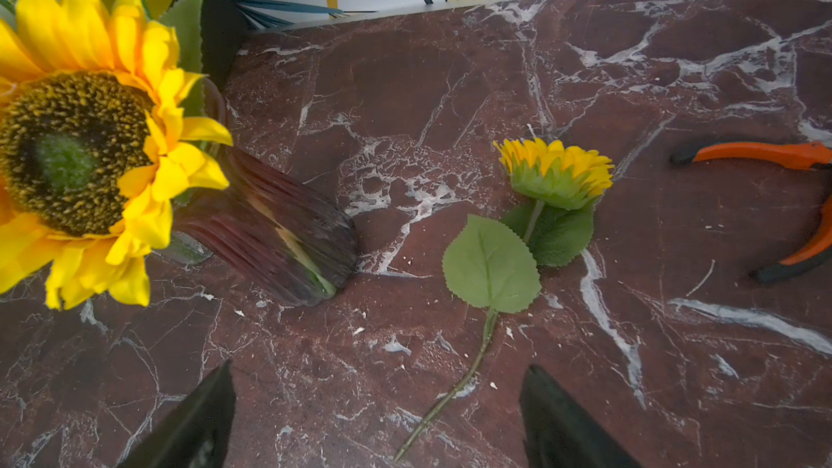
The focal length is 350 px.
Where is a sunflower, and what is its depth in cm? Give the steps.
Position in the image: (556, 174)
Opposite edges: (543, 201), (559, 140)
Size in pixels = √((559 − 543)² + (201 − 140)²) = 63 px
True size ≈ 4.8 cm
Depth = focal length × true size ÷ size in pixels = 350 × 4.8 ÷ 63 = 26.7 cm
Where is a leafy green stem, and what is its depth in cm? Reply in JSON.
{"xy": [491, 312], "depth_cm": 28.5}
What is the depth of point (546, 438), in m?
0.082
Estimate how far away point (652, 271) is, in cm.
27.5
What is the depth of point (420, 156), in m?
0.391
